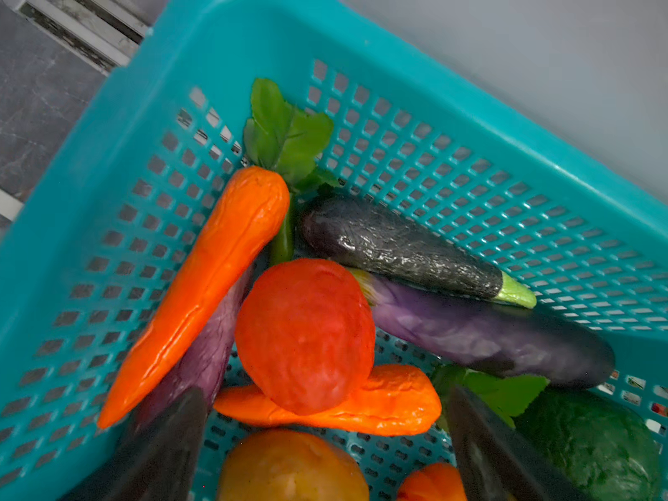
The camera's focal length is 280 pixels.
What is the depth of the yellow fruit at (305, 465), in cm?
16.1
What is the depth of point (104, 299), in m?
0.119
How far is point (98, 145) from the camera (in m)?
0.095
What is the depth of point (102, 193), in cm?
9.8
